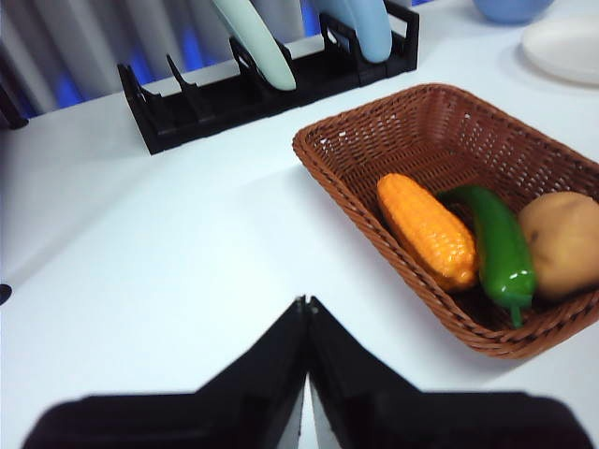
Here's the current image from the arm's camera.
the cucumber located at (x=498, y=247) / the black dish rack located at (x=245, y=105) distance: 40.4 centimeters
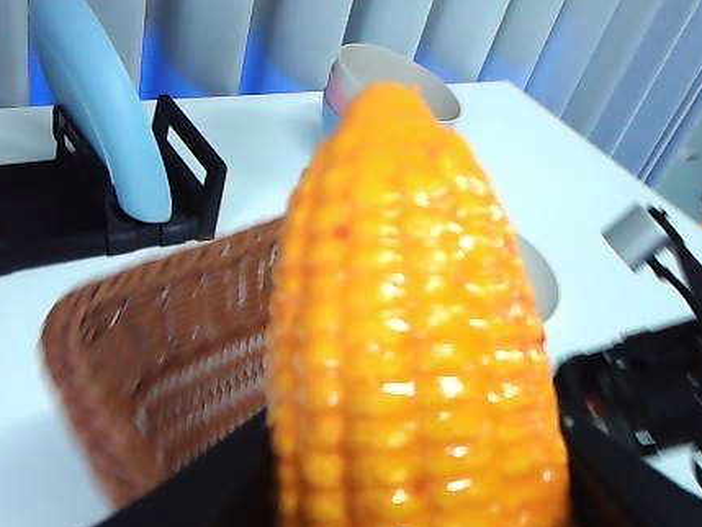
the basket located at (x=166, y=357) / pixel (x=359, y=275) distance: 33.5 centimeters
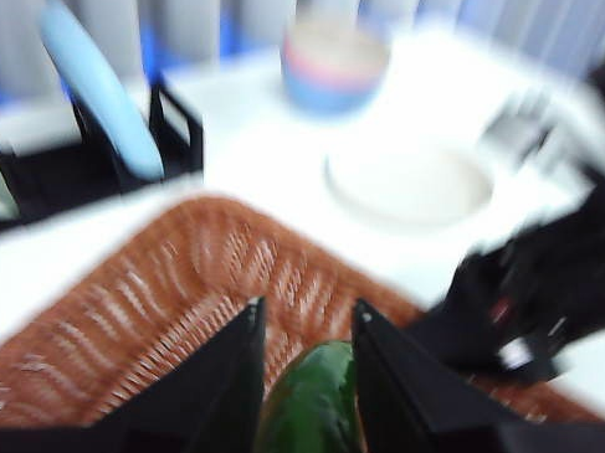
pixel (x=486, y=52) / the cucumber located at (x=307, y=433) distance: 102.6 centimeters
